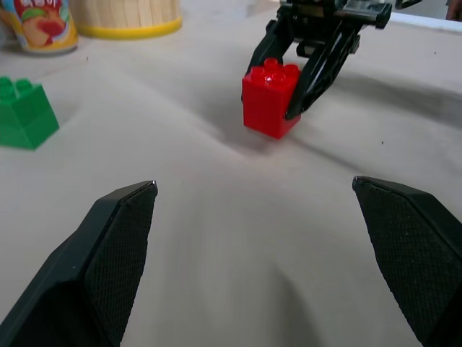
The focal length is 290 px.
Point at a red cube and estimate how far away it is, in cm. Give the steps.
Location: (268, 87)
Edges: (271, 58), (271, 136)
Size in pixels = 136 - 58 = 78 px
Physical size ~ 5.1 cm
Distance = focal length * physical size / size in pixels = 290 * 5.1 / 78 = 19.0 cm
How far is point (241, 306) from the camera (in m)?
0.120
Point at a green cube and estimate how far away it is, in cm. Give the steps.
Location: (27, 119)
Edges: (29, 81), (29, 148)
Size in pixels = 148 - 81 = 67 px
Physical size ~ 4.6 cm
Distance = focal length * physical size / size in pixels = 290 * 4.6 / 67 = 19.9 cm
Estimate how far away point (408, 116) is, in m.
0.248
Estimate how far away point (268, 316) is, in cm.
11.7
